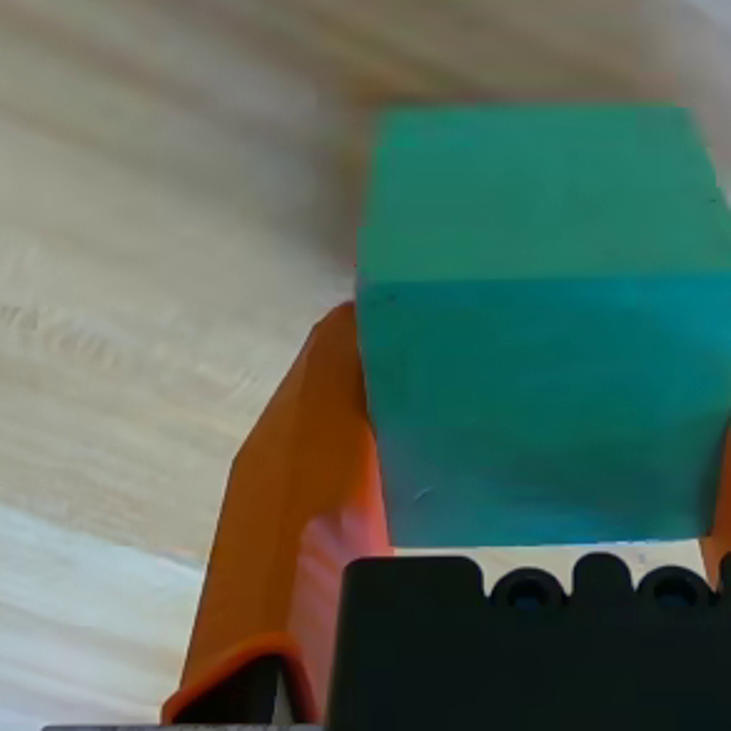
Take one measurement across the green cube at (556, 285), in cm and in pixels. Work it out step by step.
True size ≈ 5.4 cm
Edge pixels: (556, 106), (556, 542)
Size in pixels = 542 - 106 = 436 px
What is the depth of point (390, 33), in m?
0.134
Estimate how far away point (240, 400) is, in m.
0.170
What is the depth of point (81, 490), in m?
0.180
